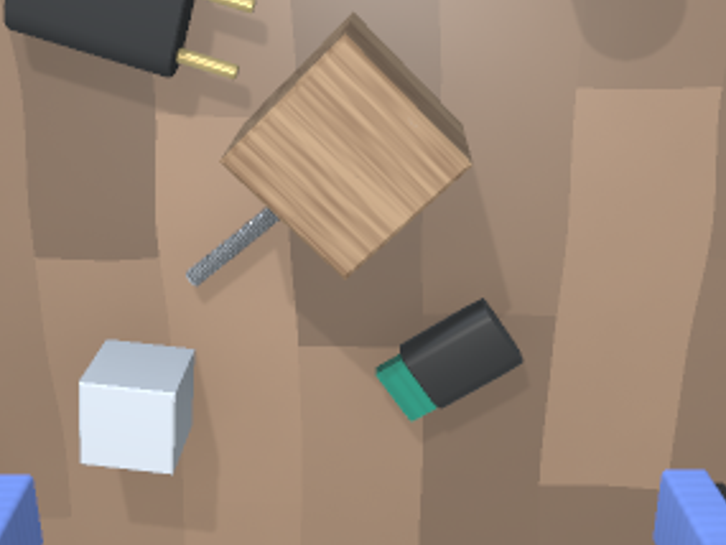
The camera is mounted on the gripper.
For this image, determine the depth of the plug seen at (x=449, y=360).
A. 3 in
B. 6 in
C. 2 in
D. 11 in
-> D
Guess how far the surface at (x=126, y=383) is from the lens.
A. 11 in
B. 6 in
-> A
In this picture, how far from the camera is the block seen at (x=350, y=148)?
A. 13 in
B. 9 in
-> B
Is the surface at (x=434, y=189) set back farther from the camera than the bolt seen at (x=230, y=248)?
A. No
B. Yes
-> A
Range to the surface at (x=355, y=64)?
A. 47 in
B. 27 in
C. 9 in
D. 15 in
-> C
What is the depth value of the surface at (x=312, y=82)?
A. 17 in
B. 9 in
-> B
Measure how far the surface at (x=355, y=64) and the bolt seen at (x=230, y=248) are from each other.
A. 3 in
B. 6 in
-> A
